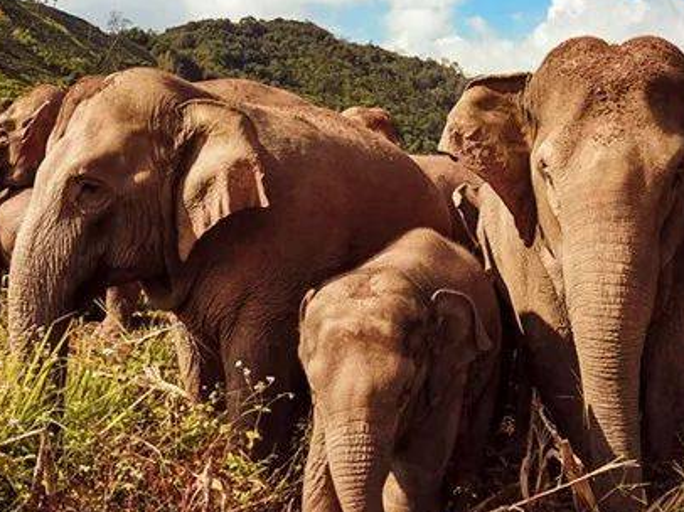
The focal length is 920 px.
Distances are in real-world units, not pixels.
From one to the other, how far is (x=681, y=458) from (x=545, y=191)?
1828 millimetres

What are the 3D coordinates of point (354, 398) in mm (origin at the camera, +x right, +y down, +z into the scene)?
(61, 606, 4040)

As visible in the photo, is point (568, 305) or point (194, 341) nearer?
point (568, 305)

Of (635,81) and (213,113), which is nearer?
(635,81)

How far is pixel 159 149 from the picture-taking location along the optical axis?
214 inches

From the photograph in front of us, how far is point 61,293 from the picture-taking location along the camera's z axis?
536 cm

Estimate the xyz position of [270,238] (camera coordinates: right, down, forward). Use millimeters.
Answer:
(-398, -106, 5321)

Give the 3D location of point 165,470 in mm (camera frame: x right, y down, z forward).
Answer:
(-887, 1090, 4969)

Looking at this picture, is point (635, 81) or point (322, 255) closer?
point (635, 81)

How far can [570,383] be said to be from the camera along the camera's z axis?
5.10m

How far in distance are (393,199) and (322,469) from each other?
6.23ft

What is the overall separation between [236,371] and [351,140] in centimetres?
163

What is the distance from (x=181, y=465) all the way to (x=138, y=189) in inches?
60.0

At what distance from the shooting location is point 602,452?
4.40 metres

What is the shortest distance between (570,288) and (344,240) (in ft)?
5.06

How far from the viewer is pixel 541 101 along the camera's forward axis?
4867 millimetres

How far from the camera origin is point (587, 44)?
4728 millimetres

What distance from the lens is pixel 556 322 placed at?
5.13 m

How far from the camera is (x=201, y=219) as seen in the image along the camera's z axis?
519 centimetres

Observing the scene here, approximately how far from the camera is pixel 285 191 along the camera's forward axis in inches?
210

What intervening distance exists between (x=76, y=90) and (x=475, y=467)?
4.19 m
